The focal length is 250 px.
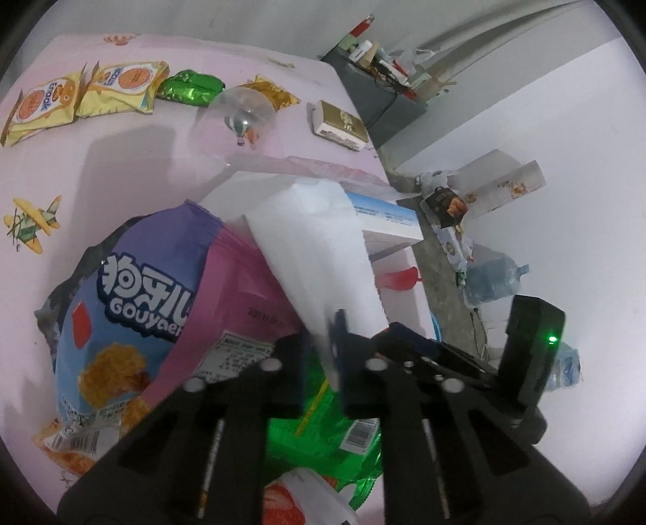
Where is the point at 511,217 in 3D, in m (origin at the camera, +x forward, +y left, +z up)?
(1.252, -1.194, 0.259)

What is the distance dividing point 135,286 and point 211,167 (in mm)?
156

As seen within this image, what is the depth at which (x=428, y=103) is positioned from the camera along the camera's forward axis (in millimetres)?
983

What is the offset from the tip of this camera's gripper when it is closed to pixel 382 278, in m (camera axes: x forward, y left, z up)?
(0.135, -0.063, 0.012)

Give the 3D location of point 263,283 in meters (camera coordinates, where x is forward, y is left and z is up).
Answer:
(0.112, 0.028, -0.012)

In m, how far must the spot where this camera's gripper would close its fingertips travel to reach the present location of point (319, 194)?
0.072

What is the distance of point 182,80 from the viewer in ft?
0.552

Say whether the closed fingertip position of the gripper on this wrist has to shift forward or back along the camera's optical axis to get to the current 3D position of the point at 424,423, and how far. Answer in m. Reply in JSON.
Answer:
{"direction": "back", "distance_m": 0.078}

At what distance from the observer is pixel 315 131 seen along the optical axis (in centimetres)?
28.0

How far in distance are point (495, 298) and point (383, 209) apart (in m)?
1.558

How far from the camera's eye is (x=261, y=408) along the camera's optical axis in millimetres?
60

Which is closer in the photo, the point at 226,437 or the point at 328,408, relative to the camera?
the point at 226,437

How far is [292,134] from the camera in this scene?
26.0 centimetres

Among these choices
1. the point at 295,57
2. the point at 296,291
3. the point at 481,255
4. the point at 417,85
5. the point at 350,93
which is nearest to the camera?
the point at 296,291

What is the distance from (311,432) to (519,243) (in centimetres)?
168.5

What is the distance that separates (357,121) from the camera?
0.992ft

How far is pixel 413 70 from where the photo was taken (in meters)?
0.846

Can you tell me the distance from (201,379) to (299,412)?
0.113ft

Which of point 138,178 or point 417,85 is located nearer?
point 138,178

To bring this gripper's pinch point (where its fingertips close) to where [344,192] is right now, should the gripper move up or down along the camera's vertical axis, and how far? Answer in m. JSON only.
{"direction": "up", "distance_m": 0.077}

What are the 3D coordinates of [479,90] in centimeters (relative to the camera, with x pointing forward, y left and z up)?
(84.1, -76.3, 82.4)

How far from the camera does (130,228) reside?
0.209 feet

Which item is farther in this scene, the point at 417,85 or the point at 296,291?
the point at 417,85

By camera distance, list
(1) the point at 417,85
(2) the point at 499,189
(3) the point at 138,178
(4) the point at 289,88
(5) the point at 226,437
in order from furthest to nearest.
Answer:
(2) the point at 499,189 > (1) the point at 417,85 > (4) the point at 289,88 > (3) the point at 138,178 > (5) the point at 226,437

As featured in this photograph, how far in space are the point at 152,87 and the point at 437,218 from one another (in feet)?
4.731

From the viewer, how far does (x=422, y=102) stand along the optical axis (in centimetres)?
94.2

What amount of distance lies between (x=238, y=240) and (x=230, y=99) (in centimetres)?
17.2
